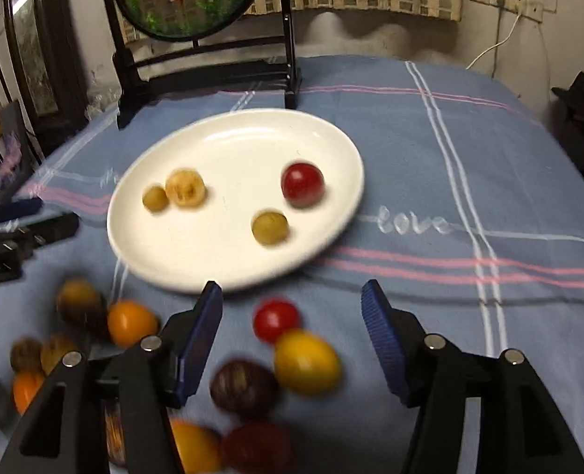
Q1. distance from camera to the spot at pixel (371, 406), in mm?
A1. About 151 mm

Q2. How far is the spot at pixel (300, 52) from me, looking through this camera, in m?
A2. About 0.946 m

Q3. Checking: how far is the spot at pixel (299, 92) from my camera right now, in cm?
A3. About 44.2 cm

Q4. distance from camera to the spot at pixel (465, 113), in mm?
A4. About 337 mm

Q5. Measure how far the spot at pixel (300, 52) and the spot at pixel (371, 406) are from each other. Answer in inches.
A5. About 44.8 in

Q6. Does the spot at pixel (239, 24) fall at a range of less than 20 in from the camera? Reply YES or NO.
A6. NO

